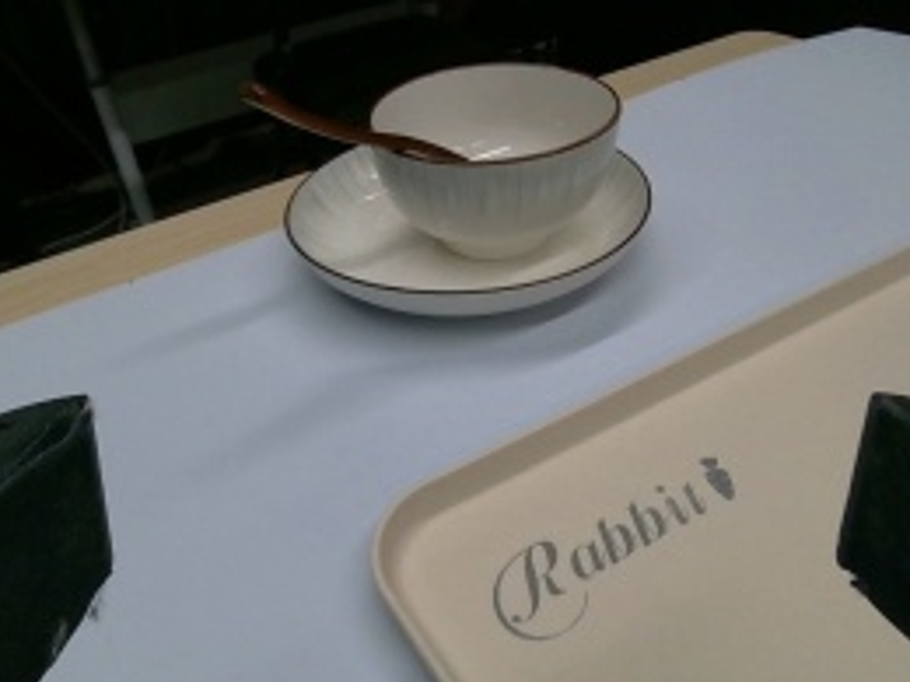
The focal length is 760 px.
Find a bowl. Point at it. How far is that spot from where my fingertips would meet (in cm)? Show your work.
Where the fingertips would meet: at (487, 433), depth: about 11.2 cm
Bowl: at (519, 113), depth: about 38.9 cm
Ahead = object depth - fingertip depth = 38.9 - 11.2 = 27.7 cm
Right of the fingertips: about 4.1 cm
Down from the fingertips: about -15.9 cm
Straight-line distance = sqrt(ahead^2 + right^2 + down^2) = sqrt(27.7^2 + 4.1^2 + (-15.9)^2) = 32.2 cm
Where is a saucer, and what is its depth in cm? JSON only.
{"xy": [372, 253], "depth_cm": 39.1}
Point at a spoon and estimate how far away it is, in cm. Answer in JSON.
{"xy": [418, 145], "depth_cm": 32.6}
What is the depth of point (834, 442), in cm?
27.5
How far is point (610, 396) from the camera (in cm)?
28.8
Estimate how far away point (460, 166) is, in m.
0.31
